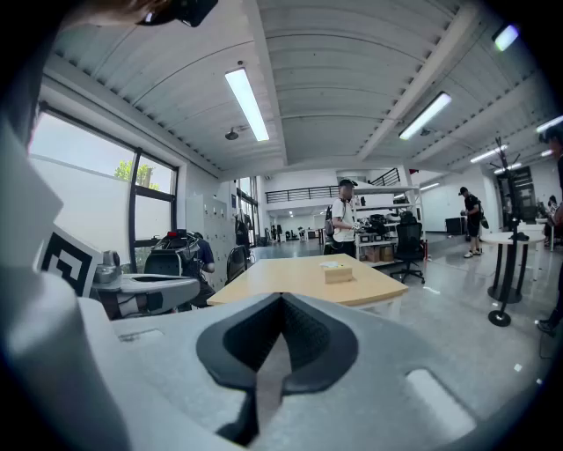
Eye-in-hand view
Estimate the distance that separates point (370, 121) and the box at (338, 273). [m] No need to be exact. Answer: about 2.69 m
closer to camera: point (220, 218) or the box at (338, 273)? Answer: the box at (338, 273)
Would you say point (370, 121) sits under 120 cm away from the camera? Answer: no
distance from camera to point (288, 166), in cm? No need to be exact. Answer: about 312 cm
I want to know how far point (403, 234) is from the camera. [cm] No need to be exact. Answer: about 198 cm
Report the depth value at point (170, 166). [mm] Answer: about 2007 mm
